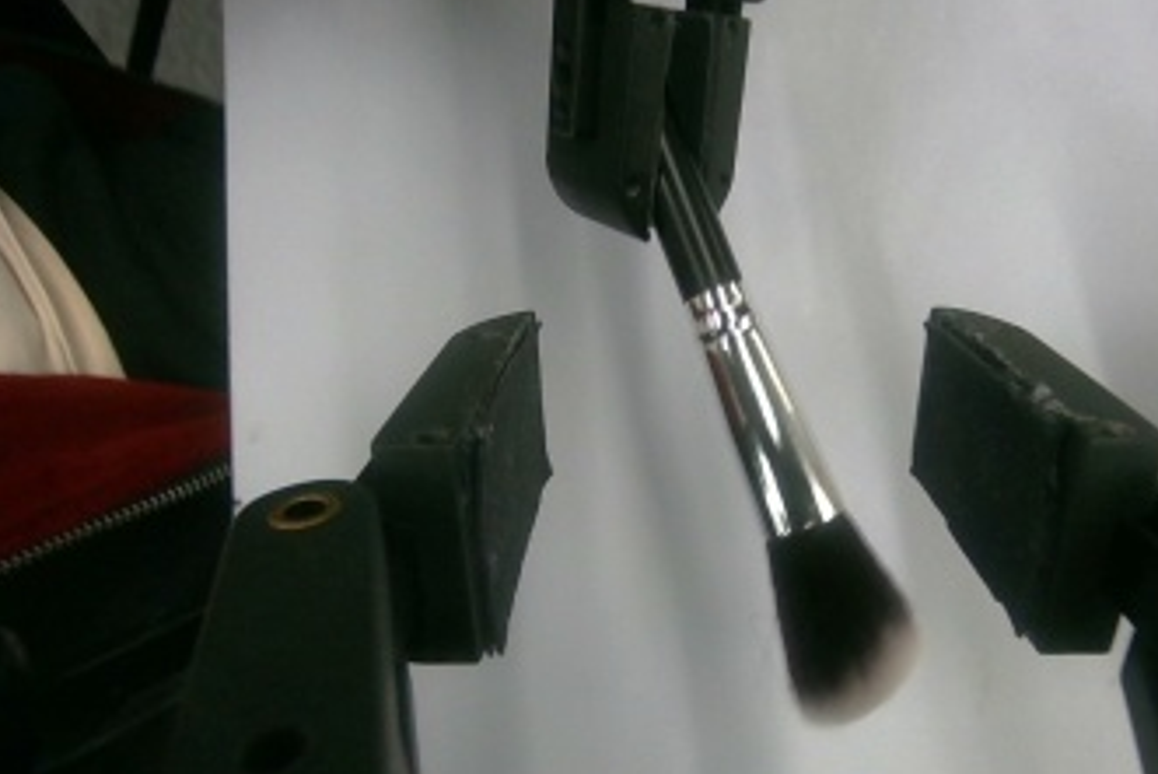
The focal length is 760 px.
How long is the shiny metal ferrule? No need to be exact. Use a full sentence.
The length of the shiny metal ferrule is about 2 inches.
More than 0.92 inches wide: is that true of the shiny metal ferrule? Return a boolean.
False
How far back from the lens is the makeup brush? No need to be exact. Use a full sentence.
Relative to the camera, the makeup brush sits at a depth of 5 inches.
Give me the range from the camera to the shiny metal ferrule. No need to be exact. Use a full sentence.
The distance between the lens and the shiny metal ferrule is 5 inches.
